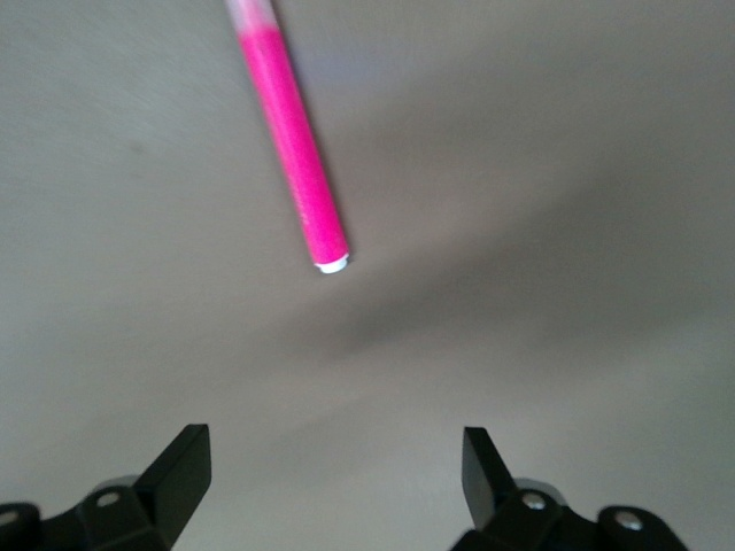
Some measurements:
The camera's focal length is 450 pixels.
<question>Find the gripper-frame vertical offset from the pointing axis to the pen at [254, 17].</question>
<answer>0.154 m up</answer>
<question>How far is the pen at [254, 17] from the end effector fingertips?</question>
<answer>around 0.158 m</answer>
